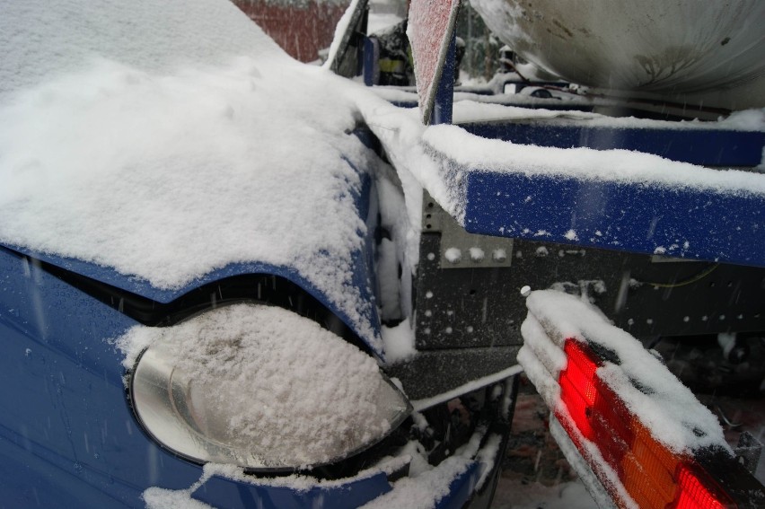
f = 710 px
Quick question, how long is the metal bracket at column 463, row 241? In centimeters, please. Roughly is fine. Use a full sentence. The object referred to as the metal bracket at column 463, row 241 is roughly 18 centimeters long.
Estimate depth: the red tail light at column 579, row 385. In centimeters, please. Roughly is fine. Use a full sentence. In camera coordinates, the red tail light at column 579, row 385 has a depth of 101 centimeters.
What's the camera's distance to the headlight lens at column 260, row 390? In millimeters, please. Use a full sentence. The estimated depth of the headlight lens at column 260, row 390 from the camera is 1012 millimeters.
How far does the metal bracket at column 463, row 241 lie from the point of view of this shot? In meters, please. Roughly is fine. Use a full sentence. The distance from the camera to the metal bracket at column 463, row 241 is 1.30 meters.
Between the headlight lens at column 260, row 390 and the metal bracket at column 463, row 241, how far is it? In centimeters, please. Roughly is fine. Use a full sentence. Measured point to point, the metal bracket at column 463, row 241 and the headlight lens at column 260, row 390 are 49 centimeters apart.
